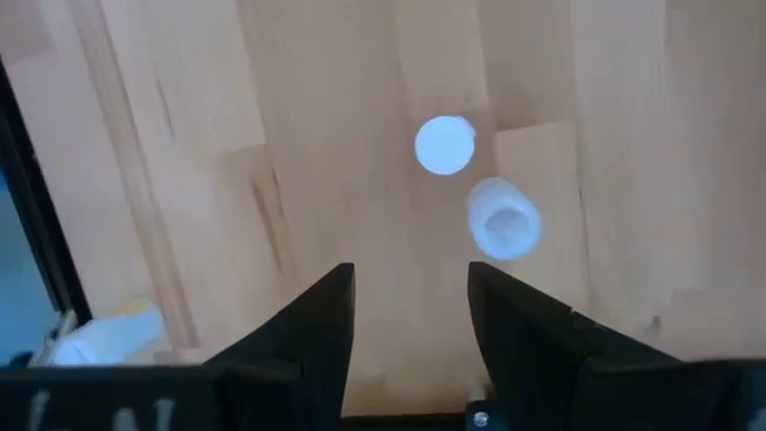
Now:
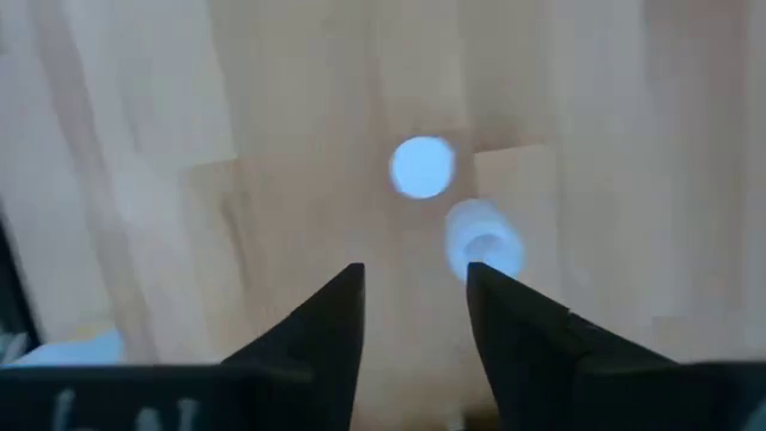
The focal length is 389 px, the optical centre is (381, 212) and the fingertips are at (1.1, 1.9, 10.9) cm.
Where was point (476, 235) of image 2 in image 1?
[497, 211]
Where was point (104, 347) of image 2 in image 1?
[145, 324]
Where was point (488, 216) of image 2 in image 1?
[509, 192]
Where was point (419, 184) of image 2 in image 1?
[442, 162]
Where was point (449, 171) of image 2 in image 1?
[471, 150]
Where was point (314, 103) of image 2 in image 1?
[338, 87]
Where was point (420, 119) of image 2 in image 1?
[442, 99]
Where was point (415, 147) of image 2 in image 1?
[438, 127]
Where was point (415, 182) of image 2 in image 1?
[438, 160]
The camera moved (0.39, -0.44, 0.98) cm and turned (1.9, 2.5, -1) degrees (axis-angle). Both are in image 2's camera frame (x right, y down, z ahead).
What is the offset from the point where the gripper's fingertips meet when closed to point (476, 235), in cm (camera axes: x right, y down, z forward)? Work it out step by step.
Match in image 1: (497, 211)
Lens distortion: small, but the point shifts too little to triangulate reliably
Estimated depth ≈ 16.8 cm
Right of the camera = (x - centre x) * depth / focal length = (476 - 381) * 16.8 / 389 = 4.1 cm
Down from the camera = (y - centre y) * depth / focal length = (235 - 212) * 16.8 / 389 = 1.0 cm
Offset = (right, down, depth) - fingertips = (4.1, 1.0, 16.8) - (1.1, 1.9, 10.9) = (3.0, -0.9, 5.9) cm
Between the fingers? no
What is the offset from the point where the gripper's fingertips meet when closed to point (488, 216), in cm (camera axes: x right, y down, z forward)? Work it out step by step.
Match in image 1: (509, 192)
Lens distortion: small
Corrected for the turn = (509, 192) rotated by (-1.9, -2.5, 1) degrees = (491, 207)
Disparity in y = 207 - 216 = -9 px, too small to triangulate
Estimated depth ≈ 18.8 cm
Right of the camera = (x - centre x) * depth / focal length = (488 - 381) * 18.8 / 389 = 5.2 cm
Down from the camera = (y - centre y) * depth / focal length = (216 - 212) * 18.8 / 389 = 0.2 cm
Offset = (right, down, depth) - fingertips = (5.2, 0.2, 18.8) - (1.1, 1.9, 10.9) = (4.1, -1.7, 7.9) cm
Between the fingers? no
